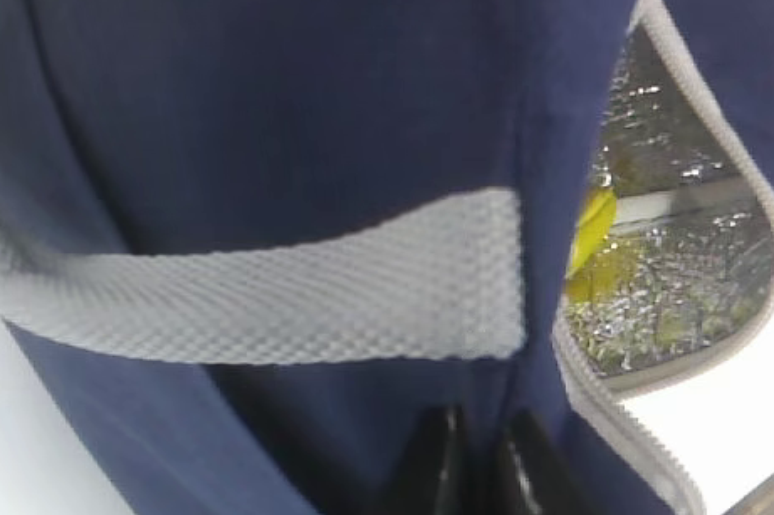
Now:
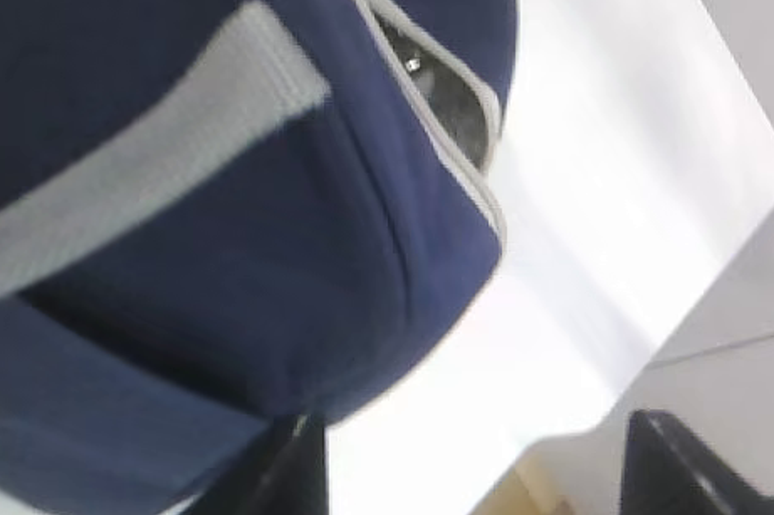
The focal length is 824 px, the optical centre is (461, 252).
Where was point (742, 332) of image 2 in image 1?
out of view
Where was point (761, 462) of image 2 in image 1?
out of view
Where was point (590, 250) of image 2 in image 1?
out of view
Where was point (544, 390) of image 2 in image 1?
out of view
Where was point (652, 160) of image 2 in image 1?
out of view
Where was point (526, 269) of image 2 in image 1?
out of view
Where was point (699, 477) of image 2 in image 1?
on the gripper
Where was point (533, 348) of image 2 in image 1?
out of view
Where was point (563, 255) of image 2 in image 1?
out of view
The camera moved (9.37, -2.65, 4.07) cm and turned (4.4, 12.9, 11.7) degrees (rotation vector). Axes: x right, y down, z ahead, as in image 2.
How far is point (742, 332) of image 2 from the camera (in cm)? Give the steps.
Match in image 1: out of view, so can't triangulate
Depth ≈ 97.6 cm
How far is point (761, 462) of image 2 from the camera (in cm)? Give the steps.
Match in image 1: out of view, so can't triangulate
Depth ≈ 105.3 cm
